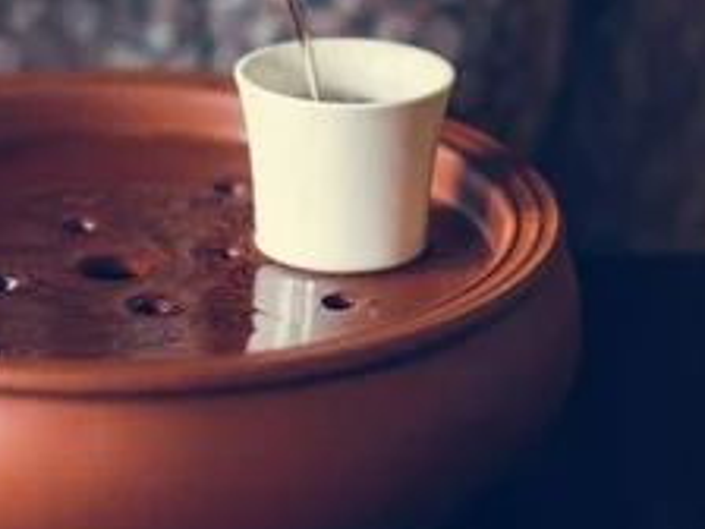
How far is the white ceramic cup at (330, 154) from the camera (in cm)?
60.7
